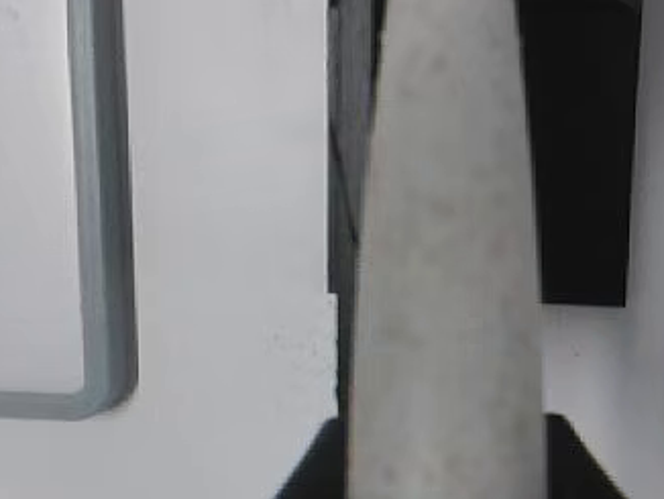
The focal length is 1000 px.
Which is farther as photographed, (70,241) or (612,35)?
(70,241)

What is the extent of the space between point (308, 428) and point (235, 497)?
3.0 cm

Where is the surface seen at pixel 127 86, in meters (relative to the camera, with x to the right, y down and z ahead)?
(-0.053, -0.043, 0.274)

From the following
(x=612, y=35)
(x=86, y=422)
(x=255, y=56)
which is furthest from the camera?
(x=86, y=422)

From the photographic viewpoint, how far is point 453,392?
87 millimetres

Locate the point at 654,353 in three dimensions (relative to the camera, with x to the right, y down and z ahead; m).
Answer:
(0.085, 0.027, 0.255)

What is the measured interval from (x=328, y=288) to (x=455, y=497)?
18.6 centimetres

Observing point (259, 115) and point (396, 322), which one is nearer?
point (396, 322)

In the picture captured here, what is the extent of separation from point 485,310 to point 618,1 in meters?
0.15

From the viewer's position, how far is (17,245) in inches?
11.13

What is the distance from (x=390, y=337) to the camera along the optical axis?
9.0cm

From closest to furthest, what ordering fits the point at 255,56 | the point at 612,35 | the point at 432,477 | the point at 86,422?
the point at 432,477
the point at 612,35
the point at 255,56
the point at 86,422

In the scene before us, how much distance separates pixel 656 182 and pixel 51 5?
16.0 centimetres

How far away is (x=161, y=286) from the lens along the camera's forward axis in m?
0.28

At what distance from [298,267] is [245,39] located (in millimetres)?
61

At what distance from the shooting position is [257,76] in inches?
10.48

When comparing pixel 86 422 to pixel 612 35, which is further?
pixel 86 422

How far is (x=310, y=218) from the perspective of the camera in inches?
10.61

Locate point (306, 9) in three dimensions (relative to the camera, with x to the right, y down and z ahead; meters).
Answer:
(-0.006, -0.061, 0.260)

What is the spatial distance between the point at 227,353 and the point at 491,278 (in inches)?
7.78

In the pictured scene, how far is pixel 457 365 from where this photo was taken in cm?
8.7

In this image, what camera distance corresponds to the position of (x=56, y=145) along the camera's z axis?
275mm

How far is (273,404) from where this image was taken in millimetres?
280
